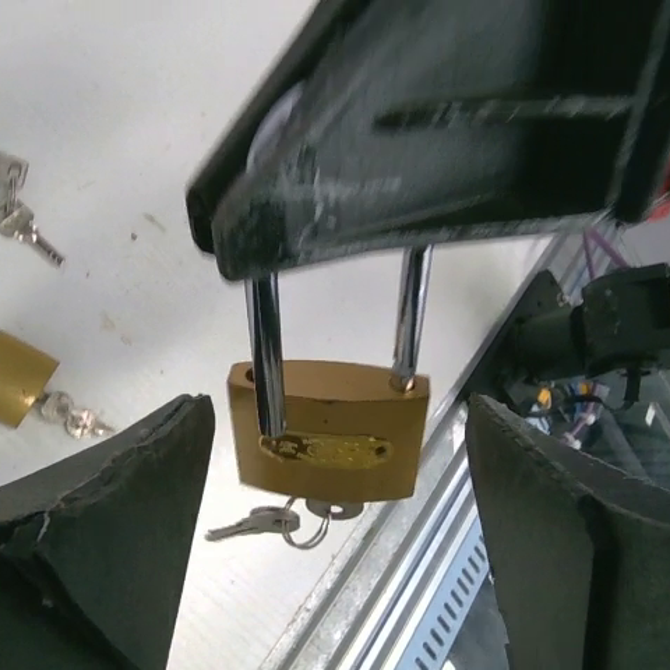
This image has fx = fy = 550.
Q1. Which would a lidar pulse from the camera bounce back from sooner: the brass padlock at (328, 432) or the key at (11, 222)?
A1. The brass padlock

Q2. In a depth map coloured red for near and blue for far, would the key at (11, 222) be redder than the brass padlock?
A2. No

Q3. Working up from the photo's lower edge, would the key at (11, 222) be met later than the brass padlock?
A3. Yes

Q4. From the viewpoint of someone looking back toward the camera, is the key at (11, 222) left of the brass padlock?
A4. No

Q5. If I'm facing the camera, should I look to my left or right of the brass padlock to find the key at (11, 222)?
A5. Right

